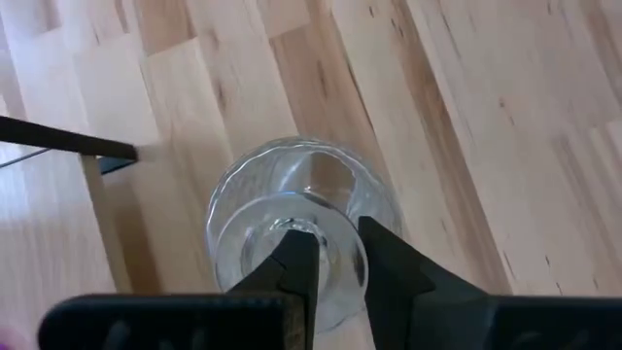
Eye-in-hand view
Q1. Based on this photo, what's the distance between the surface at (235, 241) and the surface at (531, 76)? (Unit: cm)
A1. The estimated distance from the surface at (531, 76) to the surface at (235, 241) is 16.9 cm.

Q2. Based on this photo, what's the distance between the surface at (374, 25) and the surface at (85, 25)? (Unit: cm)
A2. The estimated distance from the surface at (85, 25) to the surface at (374, 25) is 16.7 cm.

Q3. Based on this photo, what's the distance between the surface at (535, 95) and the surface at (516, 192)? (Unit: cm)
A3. The estimated distance from the surface at (516, 192) to the surface at (535, 95) is 5.2 cm.

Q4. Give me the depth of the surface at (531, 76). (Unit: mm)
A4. The z-distance from the camera to the surface at (531, 76) is 163 mm.

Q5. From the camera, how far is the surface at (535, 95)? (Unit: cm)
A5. Relative to the camera, the surface at (535, 95) sits at a depth of 16.3 cm.

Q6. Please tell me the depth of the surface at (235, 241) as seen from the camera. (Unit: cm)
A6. In camera coordinates, the surface at (235, 241) has a depth of 9.8 cm.

